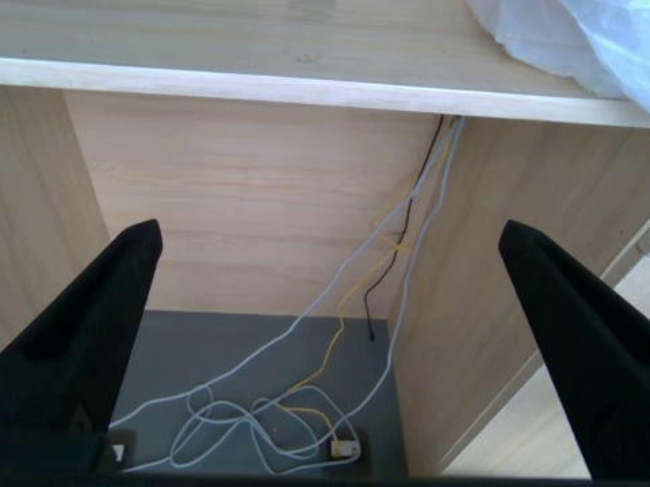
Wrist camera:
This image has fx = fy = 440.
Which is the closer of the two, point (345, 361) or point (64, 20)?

point (64, 20)

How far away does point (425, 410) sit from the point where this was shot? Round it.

approx. 96 centimeters

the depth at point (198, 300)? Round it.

approx. 121 centimeters

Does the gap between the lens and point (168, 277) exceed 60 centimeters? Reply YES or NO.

YES

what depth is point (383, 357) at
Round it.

approx. 121 centimeters

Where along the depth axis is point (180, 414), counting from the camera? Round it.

approx. 106 centimeters

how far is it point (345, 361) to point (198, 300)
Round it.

approx. 43 centimeters

